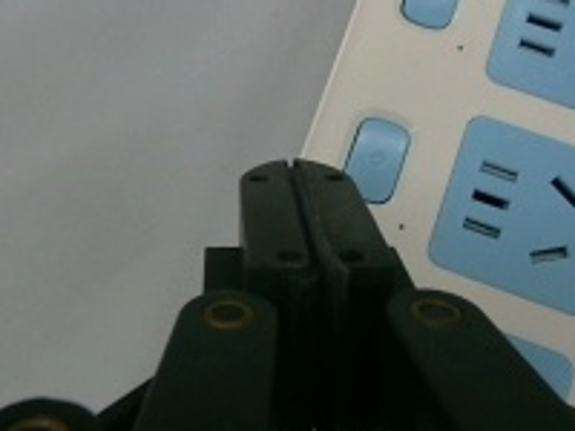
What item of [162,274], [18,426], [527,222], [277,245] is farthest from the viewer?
[162,274]

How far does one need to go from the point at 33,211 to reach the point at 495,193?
0.115 meters

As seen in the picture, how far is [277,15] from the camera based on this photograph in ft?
0.559

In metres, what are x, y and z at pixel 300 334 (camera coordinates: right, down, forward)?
(0.001, 0.015, 0.080)

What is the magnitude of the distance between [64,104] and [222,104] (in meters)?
0.044

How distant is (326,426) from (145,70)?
0.117 metres

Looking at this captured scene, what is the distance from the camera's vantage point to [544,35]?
139 millimetres

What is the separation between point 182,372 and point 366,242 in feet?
0.105

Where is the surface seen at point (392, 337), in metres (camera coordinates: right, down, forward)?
(0.012, 0.014, 0.072)

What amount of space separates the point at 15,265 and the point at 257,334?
114 millimetres

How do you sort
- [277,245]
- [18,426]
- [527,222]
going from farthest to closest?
1. [527,222]
2. [277,245]
3. [18,426]

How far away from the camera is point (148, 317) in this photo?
0.159 metres

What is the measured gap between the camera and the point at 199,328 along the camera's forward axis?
0.069 metres

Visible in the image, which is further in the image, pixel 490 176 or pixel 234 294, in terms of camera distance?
pixel 490 176

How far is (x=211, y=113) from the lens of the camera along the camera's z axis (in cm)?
16.6

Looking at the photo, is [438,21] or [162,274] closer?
[438,21]

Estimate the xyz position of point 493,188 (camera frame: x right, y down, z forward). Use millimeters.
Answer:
(43, -6, 134)

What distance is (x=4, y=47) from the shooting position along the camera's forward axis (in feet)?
0.552

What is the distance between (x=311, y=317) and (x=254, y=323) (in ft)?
0.036

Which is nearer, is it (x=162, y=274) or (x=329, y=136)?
(x=329, y=136)

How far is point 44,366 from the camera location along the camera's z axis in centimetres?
15.7

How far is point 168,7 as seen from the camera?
0.170 m

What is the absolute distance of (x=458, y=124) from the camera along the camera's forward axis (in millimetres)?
136
